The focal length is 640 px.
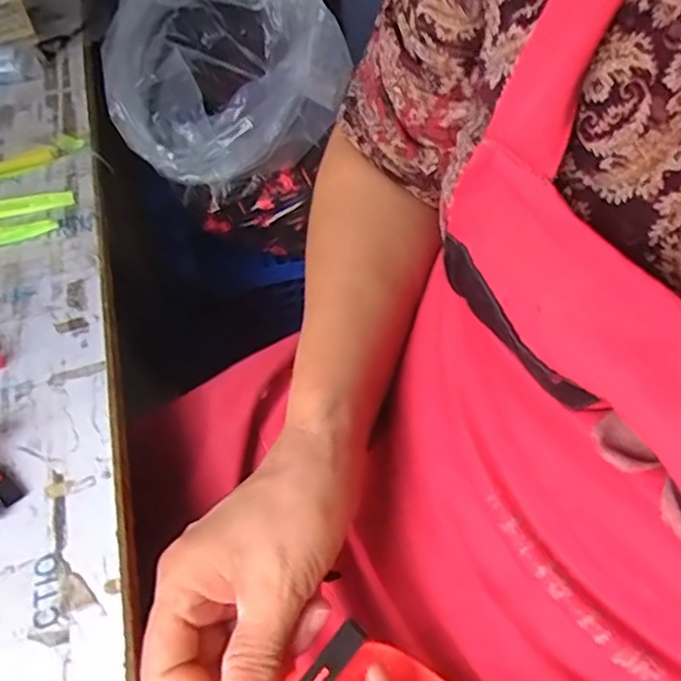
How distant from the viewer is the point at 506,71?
8.50 inches

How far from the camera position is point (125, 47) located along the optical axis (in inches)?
27.33

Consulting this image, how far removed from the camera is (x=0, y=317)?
50.5 centimetres

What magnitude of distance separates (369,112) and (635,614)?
0.924 ft

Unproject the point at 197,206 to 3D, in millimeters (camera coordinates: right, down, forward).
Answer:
(-162, -152, 743)

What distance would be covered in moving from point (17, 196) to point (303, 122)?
293 mm

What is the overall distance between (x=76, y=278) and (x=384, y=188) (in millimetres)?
285

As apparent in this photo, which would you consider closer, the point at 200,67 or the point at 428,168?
the point at 428,168

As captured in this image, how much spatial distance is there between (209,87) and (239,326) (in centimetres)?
29.8

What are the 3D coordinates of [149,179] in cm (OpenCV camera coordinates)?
(-23.3, -19.7, 80.5)

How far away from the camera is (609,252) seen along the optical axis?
7.26 inches

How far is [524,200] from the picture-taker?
214mm

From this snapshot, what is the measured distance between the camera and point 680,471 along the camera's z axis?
17.5 cm

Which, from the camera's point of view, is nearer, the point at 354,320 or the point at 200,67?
the point at 354,320

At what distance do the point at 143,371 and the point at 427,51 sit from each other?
2.220 feet

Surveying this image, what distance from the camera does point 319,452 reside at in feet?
0.943

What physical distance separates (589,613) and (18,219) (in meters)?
0.551

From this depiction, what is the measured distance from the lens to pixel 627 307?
182 mm

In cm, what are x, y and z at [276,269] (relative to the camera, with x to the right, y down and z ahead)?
(-7.9, -8.8, 81.0)

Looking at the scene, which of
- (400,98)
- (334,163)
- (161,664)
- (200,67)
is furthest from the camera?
(200,67)

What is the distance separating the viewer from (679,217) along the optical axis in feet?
0.642

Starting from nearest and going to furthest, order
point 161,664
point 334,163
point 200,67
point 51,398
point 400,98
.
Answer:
point 161,664 → point 400,98 → point 334,163 → point 51,398 → point 200,67

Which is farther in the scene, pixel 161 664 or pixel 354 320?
pixel 354 320
